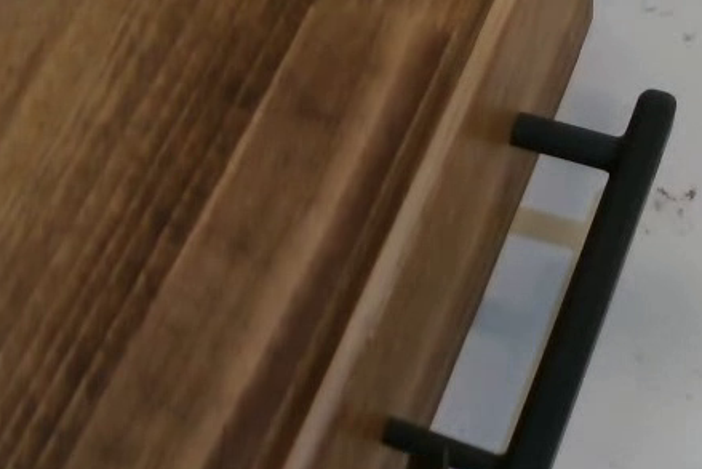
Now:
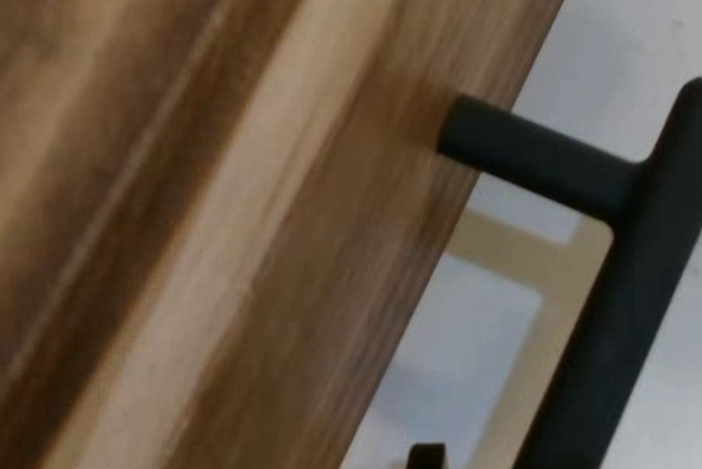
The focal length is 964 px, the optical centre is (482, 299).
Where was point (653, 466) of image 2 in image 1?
[660, 348]
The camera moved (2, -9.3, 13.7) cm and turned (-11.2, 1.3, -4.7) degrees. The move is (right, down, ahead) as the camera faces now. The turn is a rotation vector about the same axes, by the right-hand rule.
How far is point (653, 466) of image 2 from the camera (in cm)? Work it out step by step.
In image 1: (660, 348)
Lens distortion: small
Corrected for the turn = (660, 348) rotated by (11.2, -1.3, 4.7) degrees = (642, 173)
Parallax in y = 173 − 466 = -293 px
Pixels from centre = 173 − 299 = -126 px
Depth = (focal length × move down − pixels from centre × move ahead) ÷ parallax = (964 × (-9.3) − (-126) × 13.7) ÷ (-293) = (-8965.2 − (-1726.2)) ÷ (-293) = -7239 ÷ (-293) = 24.7 cm
